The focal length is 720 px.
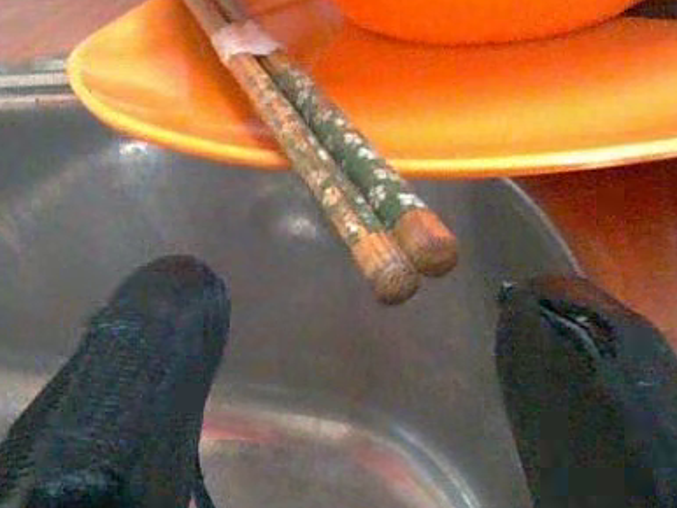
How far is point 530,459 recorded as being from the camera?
3.75 inches

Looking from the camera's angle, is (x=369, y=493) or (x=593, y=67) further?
(x=369, y=493)

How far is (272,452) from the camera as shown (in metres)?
0.290

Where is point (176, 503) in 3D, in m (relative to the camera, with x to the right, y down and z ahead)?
(-0.018, 0.028, 0.078)

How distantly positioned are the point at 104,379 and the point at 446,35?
5.61 inches

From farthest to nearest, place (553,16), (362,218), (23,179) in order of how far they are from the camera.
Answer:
(23,179), (553,16), (362,218)

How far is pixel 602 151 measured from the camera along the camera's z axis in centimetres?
12.1

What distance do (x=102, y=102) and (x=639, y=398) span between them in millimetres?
127

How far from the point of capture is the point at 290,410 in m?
0.293

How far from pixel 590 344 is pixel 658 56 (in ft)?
0.370

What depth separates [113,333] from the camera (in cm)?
7.9

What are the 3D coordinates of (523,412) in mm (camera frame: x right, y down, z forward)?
(25, 22, 98)

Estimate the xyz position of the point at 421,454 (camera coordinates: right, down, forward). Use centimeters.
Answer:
(3.0, 7.4, 26.5)

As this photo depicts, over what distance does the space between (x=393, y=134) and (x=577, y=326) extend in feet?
0.242

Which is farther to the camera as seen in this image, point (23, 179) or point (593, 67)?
point (23, 179)

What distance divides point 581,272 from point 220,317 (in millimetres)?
67

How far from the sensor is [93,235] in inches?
10.59

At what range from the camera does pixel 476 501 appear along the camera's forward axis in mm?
249

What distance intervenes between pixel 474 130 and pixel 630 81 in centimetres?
4.1

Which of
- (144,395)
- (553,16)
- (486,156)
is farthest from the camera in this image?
(553,16)

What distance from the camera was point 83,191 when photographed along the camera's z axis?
256 millimetres

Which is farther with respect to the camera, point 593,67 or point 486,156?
point 593,67

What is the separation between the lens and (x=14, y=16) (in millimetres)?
338
